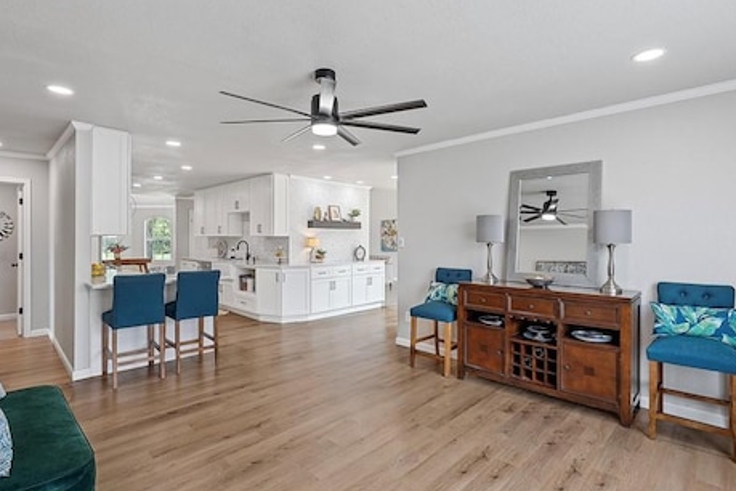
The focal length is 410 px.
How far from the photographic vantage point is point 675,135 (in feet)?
10.3

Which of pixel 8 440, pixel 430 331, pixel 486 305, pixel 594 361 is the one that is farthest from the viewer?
pixel 430 331

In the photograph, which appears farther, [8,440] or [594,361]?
[594,361]

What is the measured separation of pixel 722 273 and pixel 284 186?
566cm

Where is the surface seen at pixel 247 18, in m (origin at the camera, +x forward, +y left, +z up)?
(1.99, 0.60, 1.13)

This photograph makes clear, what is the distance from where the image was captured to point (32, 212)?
534 cm

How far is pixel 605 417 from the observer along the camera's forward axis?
314 centimetres

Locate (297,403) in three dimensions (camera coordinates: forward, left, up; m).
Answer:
(3.34, 0.58, -1.28)

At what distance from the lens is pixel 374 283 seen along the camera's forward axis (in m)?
7.60

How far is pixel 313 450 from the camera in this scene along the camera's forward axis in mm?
2628

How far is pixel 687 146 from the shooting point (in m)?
3.11

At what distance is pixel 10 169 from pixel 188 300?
3443 millimetres

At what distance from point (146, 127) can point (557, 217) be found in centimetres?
406

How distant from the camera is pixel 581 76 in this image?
9.13 ft

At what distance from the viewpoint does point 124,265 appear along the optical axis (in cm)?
555

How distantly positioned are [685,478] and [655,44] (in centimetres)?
246

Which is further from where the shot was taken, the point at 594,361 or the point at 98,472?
the point at 594,361

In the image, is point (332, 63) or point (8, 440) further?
point (332, 63)

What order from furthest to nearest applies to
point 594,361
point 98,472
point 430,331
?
point 430,331 → point 594,361 → point 98,472

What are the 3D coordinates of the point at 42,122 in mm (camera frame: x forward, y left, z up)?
(3773, 3101, 1169)

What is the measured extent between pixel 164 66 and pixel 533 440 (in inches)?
136

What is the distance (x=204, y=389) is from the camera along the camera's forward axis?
3.63 meters

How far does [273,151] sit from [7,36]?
302 centimetres
